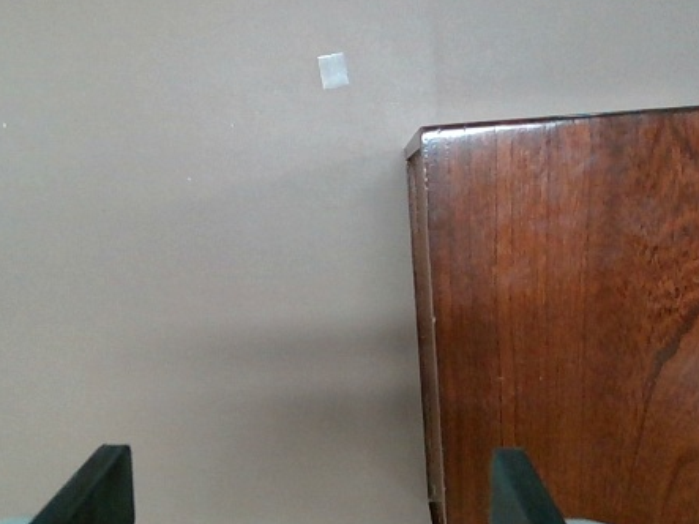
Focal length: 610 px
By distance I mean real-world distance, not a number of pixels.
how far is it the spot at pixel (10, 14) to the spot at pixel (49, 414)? 38.0 centimeters
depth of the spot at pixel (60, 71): 55.5 centimeters
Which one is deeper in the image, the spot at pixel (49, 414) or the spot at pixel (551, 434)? the spot at pixel (49, 414)
